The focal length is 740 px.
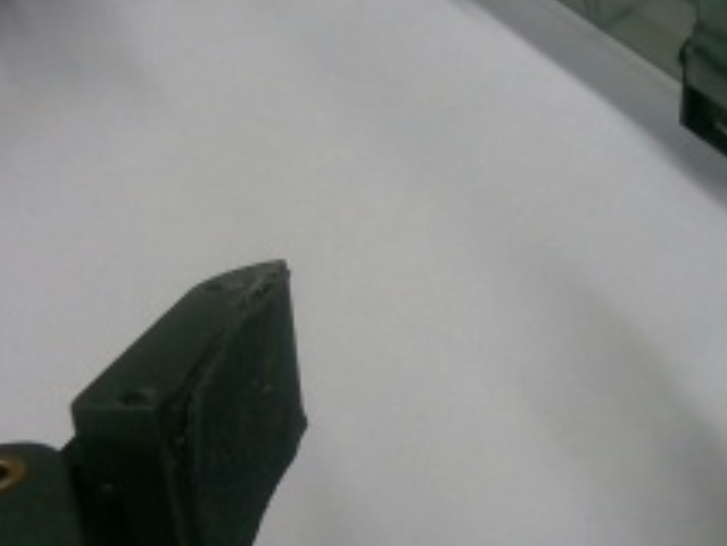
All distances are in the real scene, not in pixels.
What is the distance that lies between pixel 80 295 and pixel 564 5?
0.525 ft

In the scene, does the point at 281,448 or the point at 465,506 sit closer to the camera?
the point at 281,448

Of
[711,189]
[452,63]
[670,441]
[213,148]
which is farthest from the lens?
[213,148]

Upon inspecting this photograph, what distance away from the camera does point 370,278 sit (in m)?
0.19

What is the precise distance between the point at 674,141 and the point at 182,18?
0.19 metres

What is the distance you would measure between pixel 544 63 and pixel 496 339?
8.5 centimetres

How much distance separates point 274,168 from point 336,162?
0.02m

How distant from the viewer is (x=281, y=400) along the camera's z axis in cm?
9.8

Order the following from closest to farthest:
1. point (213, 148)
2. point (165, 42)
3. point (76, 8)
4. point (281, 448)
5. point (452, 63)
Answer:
point (281, 448)
point (452, 63)
point (213, 148)
point (165, 42)
point (76, 8)

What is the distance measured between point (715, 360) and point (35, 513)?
121mm

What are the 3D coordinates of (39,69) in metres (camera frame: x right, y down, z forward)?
(-0.118, -0.074, 0.306)

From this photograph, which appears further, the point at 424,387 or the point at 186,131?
the point at 186,131

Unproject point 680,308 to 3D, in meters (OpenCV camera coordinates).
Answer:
(0.066, 0.007, 0.147)

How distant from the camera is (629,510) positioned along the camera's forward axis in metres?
0.13

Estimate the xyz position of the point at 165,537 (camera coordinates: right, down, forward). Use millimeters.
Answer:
(-18, 25, 73)

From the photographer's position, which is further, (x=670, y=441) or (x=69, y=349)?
(x=69, y=349)

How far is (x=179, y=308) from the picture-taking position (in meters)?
0.09

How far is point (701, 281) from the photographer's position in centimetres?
14.9

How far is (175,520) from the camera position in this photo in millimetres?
73

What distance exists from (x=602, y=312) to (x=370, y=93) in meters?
0.10

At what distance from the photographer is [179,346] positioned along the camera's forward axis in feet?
0.27

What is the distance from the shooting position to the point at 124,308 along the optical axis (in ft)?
0.71

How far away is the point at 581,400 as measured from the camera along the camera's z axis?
14.6 cm
